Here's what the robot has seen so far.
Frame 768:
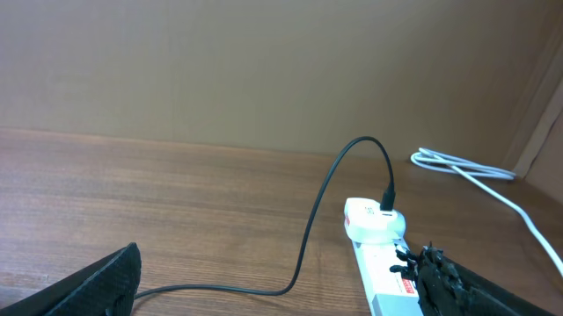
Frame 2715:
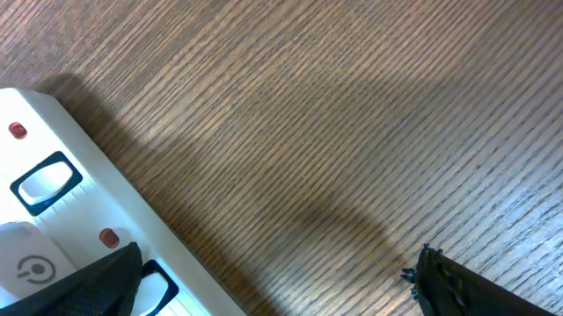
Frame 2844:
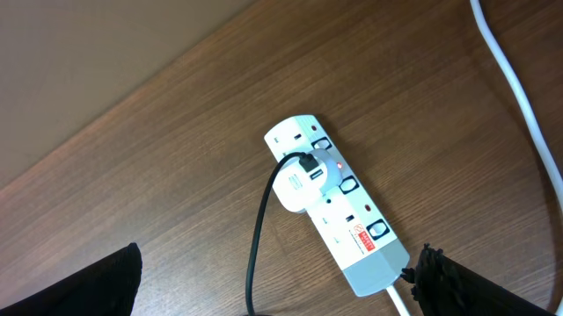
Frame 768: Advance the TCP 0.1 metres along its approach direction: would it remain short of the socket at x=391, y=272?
yes
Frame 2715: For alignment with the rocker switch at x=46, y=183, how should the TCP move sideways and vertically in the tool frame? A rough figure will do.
left 0.08 metres and up 0.02 metres
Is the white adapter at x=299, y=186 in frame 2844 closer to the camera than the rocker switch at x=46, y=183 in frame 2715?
no
